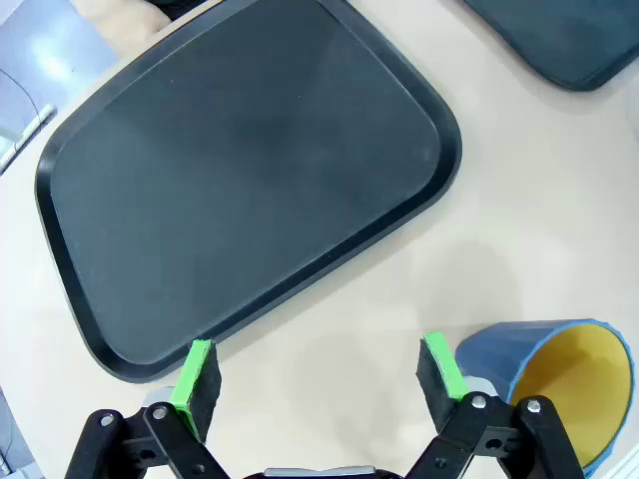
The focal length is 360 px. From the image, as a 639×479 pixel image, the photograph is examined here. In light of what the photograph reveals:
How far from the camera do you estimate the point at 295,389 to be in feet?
0.810

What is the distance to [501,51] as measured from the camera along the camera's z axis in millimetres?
261

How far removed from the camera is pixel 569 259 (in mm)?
236

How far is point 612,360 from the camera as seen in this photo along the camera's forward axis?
0.127m

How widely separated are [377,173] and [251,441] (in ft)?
0.732

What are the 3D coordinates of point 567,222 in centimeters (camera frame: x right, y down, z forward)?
(19.7, -2.0, 23.9)

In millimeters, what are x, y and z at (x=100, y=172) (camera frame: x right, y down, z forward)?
(-199, -68, 282)

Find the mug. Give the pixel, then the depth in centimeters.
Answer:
(549, 379), 17.3 centimeters

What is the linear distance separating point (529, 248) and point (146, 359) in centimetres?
31.1

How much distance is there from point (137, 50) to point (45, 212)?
18.6 cm

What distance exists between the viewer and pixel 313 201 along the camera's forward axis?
0.258 m

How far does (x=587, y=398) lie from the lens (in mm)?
142

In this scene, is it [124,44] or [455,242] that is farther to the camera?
[124,44]

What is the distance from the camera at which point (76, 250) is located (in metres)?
0.275

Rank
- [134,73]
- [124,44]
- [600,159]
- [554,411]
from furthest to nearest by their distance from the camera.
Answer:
[124,44] > [134,73] > [600,159] > [554,411]

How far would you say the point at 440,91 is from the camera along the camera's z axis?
0.858 feet

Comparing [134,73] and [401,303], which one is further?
[134,73]

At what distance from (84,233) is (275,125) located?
7.66 inches
